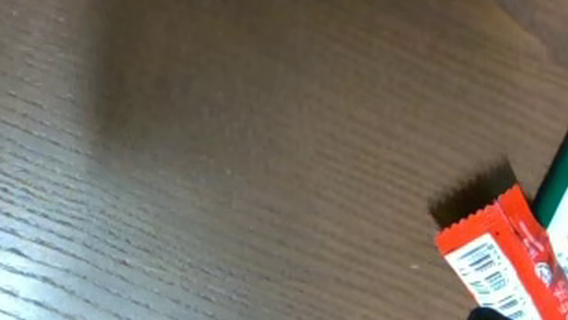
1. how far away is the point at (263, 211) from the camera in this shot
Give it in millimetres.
About 204 mm.
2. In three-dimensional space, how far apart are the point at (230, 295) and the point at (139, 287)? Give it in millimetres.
About 31 mm.
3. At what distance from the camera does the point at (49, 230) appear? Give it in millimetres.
About 190 mm.
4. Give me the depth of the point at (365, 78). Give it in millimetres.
About 204 mm.
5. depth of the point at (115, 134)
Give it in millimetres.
About 190 mm.
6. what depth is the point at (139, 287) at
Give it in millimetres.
About 199 mm.
